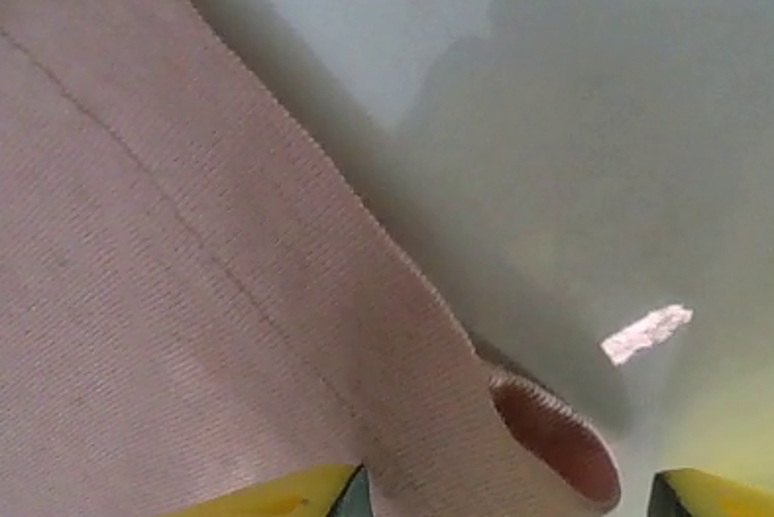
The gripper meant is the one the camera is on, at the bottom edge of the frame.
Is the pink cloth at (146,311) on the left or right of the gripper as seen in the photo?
left
